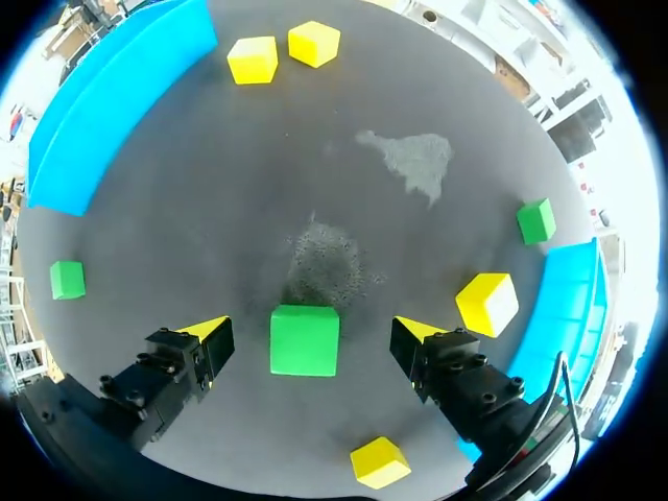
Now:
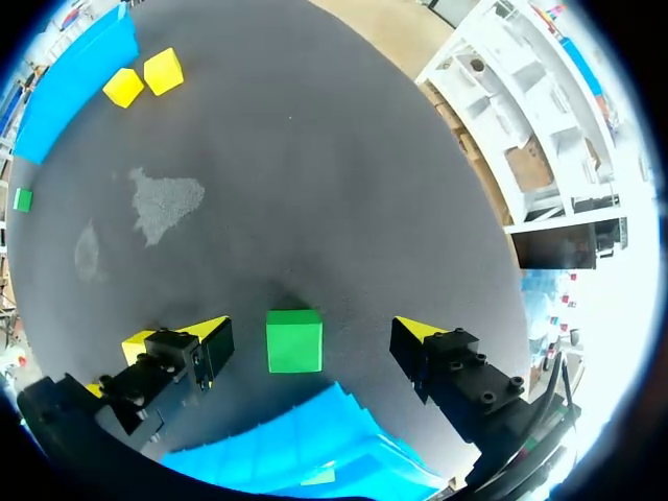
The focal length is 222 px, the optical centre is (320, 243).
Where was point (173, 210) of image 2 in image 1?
[443, 160]
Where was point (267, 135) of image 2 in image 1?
[457, 99]
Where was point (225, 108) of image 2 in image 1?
[413, 78]
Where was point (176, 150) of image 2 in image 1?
[405, 111]
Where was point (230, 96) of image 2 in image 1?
[406, 69]
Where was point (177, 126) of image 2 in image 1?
[384, 91]
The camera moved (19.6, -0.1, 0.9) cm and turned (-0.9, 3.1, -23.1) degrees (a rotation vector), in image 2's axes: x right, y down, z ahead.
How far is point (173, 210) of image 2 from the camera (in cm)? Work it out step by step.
In image 1: (443, 160)
Lens distortion: too large to triangulate
Estimated depth ≈ 12.6 cm
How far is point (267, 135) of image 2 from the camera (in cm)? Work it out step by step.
In image 1: (457, 99)
Lens distortion: too large to triangulate
Estimated depth ≈ 13.7 cm
